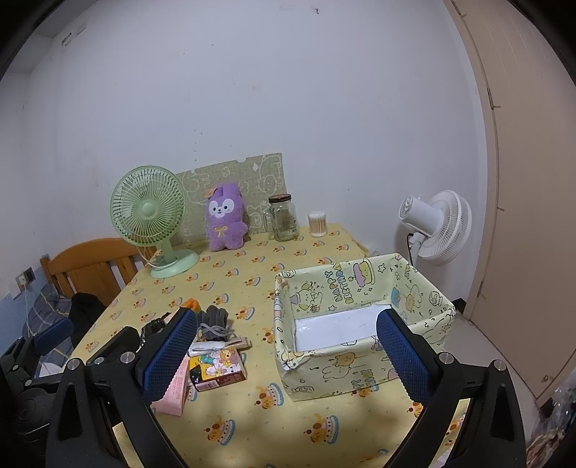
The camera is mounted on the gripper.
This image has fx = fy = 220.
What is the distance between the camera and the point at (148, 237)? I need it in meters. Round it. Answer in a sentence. The point at (148, 237) has a depth from the camera of 0.51 meters.
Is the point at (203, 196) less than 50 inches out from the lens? yes
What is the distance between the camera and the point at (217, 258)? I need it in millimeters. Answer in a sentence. Looking through the camera, the point at (217, 258) is about 658 millimeters away.
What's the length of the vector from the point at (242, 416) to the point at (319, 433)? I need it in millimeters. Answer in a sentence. The 3D distance between the point at (242, 416) and the point at (319, 433) comes to 93 millimeters.
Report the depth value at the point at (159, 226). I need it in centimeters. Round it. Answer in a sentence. Along the camera's viewing axis, the point at (159, 226) is 52 centimeters out.
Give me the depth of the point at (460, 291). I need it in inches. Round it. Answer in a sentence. Seen from the camera, the point at (460, 291) lies at a depth of 41 inches.
